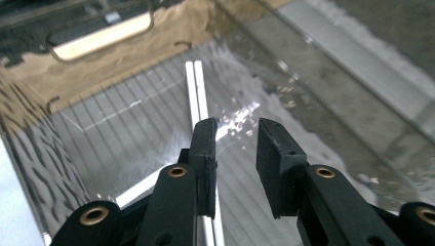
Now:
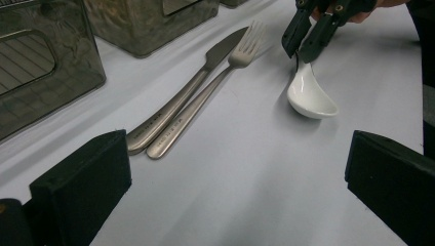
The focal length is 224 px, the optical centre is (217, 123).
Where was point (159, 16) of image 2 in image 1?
out of view
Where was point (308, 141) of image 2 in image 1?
out of view
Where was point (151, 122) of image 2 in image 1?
out of view
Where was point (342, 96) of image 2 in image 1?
out of view
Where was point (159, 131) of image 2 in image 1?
out of view
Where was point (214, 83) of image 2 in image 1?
out of view
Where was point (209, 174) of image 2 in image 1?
out of view
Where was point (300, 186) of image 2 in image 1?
out of view
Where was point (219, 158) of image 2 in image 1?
out of view
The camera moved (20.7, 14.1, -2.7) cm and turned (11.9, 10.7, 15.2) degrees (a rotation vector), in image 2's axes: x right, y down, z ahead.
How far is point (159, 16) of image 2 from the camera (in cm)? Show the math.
In image 1: out of view, so can't triangulate
Depth by eye ≈ 21.5 cm
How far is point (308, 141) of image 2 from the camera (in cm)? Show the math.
In image 1: out of view, so can't triangulate
Depth by eye ≈ 18.3 cm
